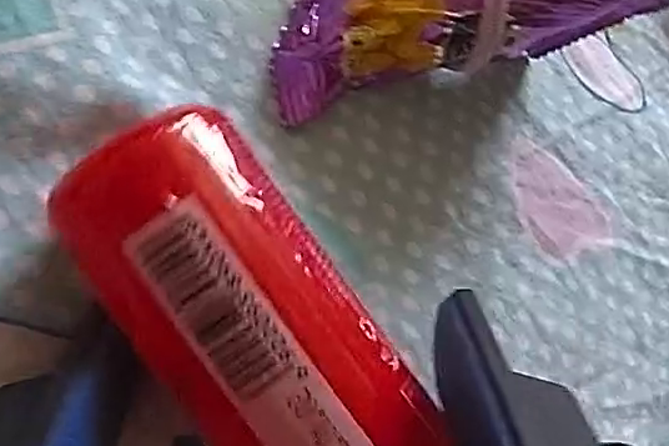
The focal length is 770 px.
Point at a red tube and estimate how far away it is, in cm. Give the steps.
Location: (200, 259)
Edges: (211, 445), (376, 326)
Apparent size = sqrt((376 - 211)**2 + (445 - 326)**2) = 203 px
Real size ~ 2.9 cm
Distance from the camera = focal length * real size / apparent size = 770 * 2.9 / 203 = 11.0 cm
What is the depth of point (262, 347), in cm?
9.9
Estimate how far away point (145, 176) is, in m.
0.102
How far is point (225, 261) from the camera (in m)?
0.100
